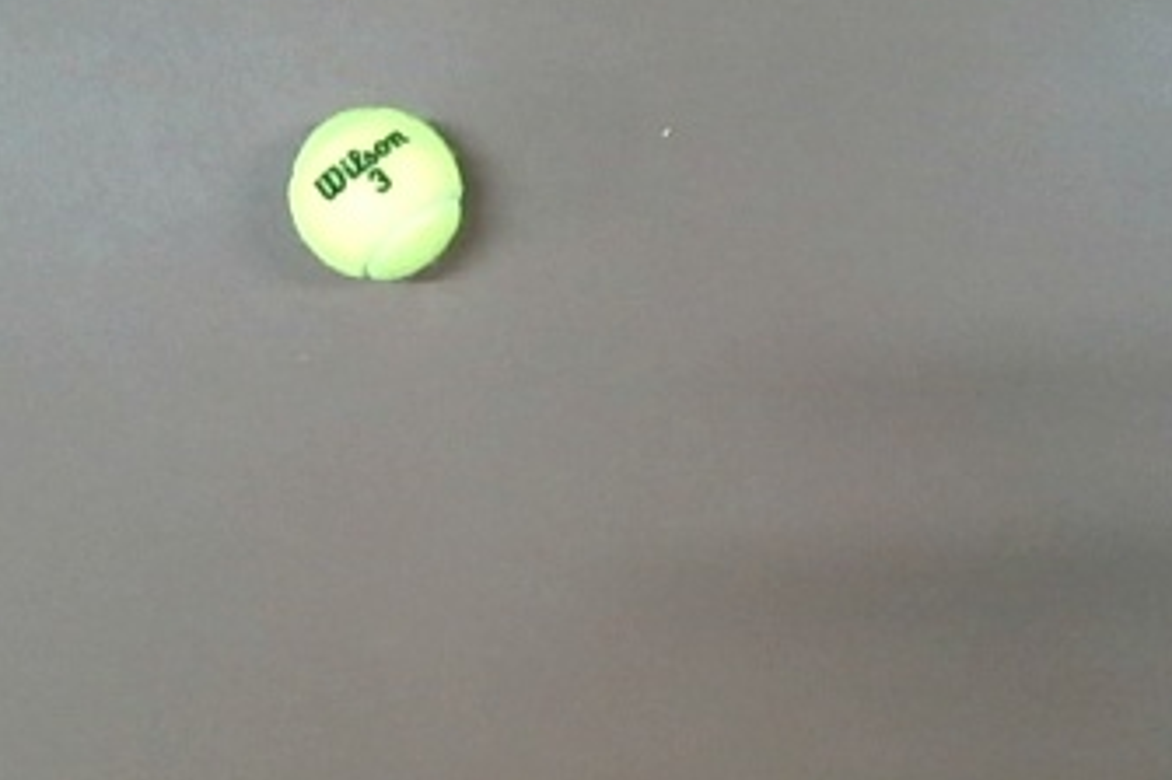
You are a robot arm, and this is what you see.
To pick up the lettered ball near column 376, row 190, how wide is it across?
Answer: around 6.9cm
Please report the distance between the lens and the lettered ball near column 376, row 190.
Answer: around 51.8cm
